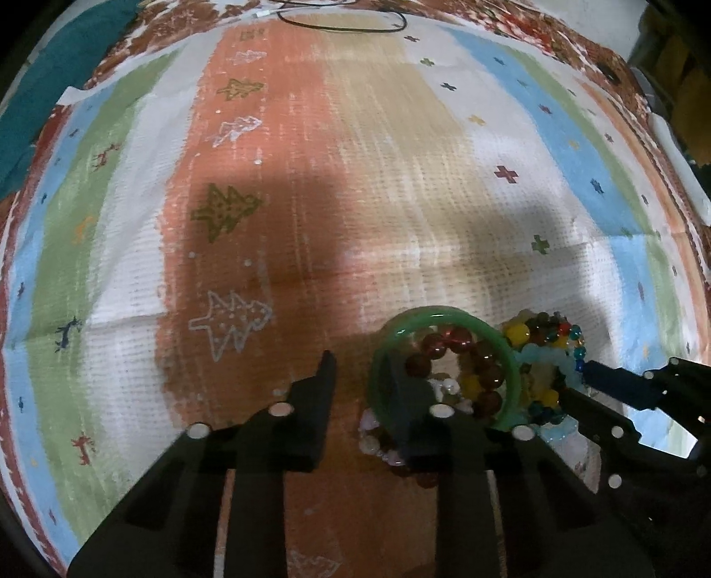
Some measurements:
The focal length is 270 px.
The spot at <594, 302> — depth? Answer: 14.5 centimetres
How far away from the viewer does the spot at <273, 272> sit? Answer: 13.1 centimetres
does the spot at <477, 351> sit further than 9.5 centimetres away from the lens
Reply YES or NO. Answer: YES
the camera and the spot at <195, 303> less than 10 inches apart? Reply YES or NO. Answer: YES
